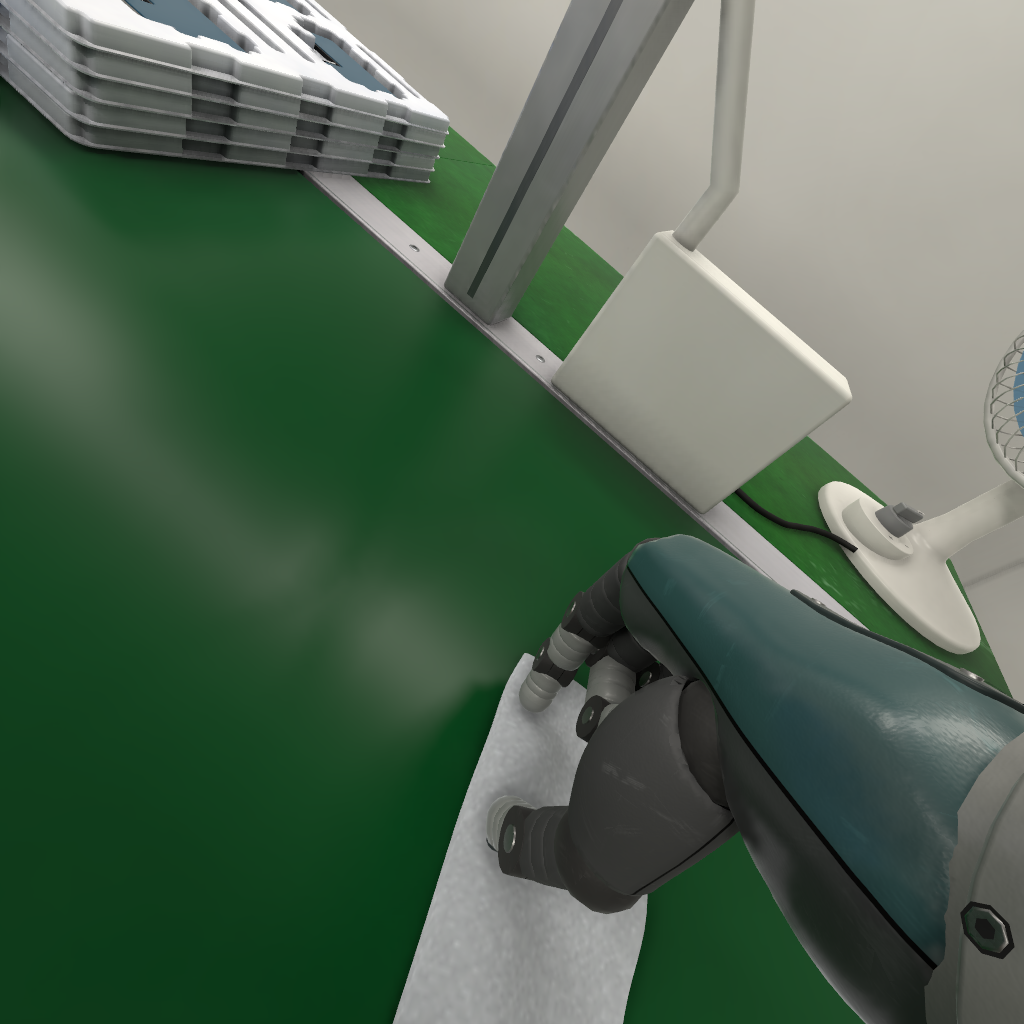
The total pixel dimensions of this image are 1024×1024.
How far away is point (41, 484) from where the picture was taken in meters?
0.16

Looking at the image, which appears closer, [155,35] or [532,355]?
[155,35]

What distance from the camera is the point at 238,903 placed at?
0.407 feet

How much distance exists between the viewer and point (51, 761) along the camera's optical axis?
122 mm

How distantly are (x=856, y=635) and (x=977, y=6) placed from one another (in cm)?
174.5

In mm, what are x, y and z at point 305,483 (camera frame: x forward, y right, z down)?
(210, -91, -13)

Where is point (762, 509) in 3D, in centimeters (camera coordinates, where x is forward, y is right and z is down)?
(42.7, 22.3, -0.2)

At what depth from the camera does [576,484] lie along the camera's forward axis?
0.32m

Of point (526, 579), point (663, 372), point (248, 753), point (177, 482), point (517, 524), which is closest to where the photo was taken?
point (248, 753)

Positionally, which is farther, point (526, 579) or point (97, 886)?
point (526, 579)

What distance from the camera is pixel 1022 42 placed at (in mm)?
1031

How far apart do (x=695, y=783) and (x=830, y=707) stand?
0.03m

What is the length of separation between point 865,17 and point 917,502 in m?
1.28

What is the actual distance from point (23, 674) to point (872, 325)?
5.881 ft

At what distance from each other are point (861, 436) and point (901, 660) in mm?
1794

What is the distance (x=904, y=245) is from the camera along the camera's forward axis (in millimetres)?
1262

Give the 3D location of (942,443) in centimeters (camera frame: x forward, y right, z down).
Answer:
(142.5, 127.9, -20.3)

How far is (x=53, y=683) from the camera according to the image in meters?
0.13

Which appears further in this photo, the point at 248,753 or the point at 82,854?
the point at 248,753

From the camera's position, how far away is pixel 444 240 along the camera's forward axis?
0.44 m

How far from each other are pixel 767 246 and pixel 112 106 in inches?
62.18

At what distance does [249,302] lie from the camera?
26.1 cm

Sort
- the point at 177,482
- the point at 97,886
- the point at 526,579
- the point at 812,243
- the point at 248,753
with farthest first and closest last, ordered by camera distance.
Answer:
the point at 812,243 → the point at 526,579 → the point at 177,482 → the point at 248,753 → the point at 97,886
